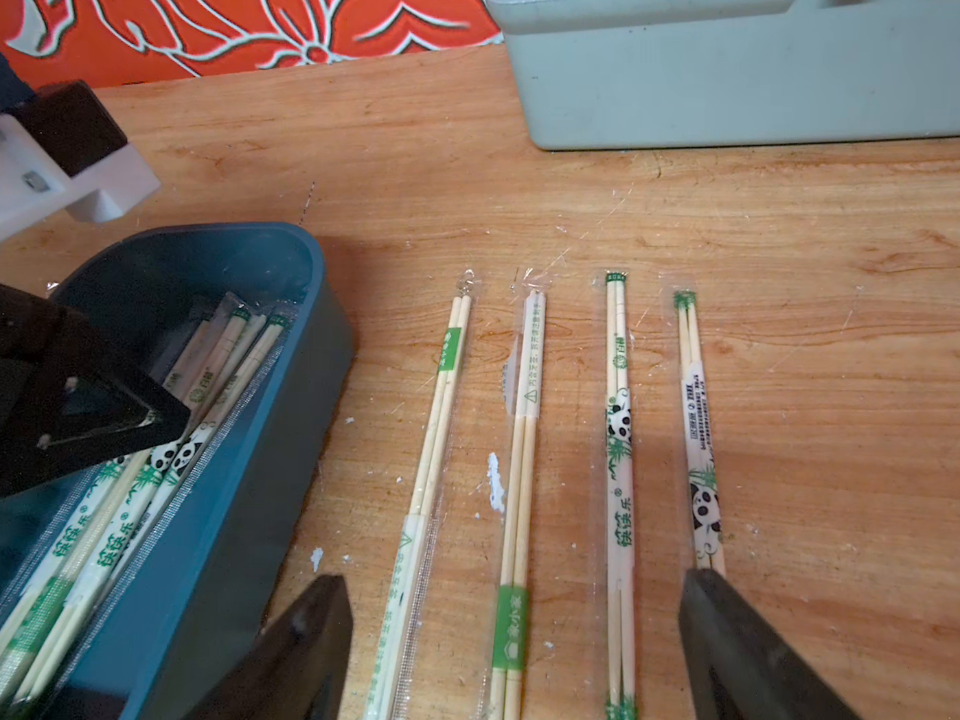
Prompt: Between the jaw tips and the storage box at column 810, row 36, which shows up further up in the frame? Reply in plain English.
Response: The storage box at column 810, row 36 is further up in the frame.

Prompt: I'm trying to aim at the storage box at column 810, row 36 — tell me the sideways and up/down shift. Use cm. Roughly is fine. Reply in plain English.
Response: Correction is 16 cm to the right and 11 cm up.

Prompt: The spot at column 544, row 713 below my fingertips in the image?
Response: Yes.

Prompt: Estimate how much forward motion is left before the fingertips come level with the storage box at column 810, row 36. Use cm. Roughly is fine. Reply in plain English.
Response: 23 cm or so.

